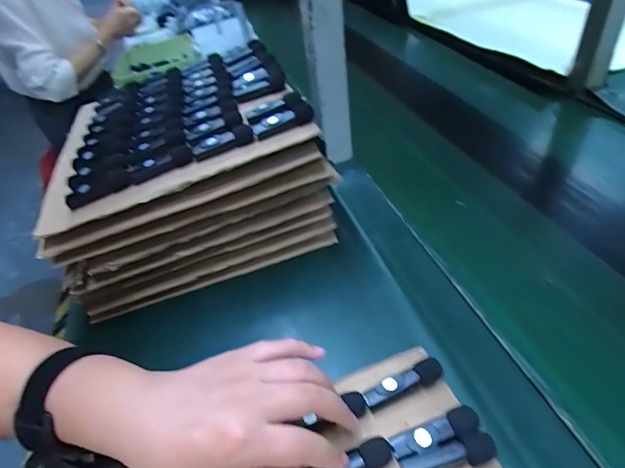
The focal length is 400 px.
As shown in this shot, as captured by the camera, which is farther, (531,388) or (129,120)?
(129,120)

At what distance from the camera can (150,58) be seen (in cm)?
101.1

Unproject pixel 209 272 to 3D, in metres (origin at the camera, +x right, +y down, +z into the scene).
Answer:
(-0.119, 0.044, 0.462)

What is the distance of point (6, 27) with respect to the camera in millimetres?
1021

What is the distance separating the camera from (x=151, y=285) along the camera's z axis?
449mm

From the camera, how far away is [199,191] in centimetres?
39.5

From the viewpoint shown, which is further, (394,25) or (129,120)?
(394,25)

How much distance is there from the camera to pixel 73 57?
3.758ft

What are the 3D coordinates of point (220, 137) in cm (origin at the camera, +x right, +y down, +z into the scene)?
(-9.4, -9.9, 40.9)

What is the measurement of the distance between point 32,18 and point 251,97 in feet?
3.157

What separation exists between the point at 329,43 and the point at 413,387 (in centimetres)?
38.7

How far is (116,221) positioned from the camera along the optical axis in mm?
393

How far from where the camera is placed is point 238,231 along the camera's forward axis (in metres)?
0.438

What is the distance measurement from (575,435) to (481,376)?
0.076 metres

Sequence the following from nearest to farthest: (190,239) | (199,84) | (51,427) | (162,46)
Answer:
(51,427)
(190,239)
(199,84)
(162,46)

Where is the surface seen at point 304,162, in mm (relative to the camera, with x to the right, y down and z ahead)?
(-8, -74, 412)

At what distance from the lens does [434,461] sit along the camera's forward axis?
0.869 ft

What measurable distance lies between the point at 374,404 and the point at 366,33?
3.398 ft

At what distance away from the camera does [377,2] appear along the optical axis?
1.029 meters

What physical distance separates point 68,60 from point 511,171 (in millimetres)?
1204

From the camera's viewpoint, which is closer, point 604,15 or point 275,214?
point 275,214

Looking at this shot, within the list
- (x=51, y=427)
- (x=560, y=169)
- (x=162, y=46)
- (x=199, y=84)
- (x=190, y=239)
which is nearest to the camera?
(x=51, y=427)

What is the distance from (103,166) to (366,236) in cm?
29.9
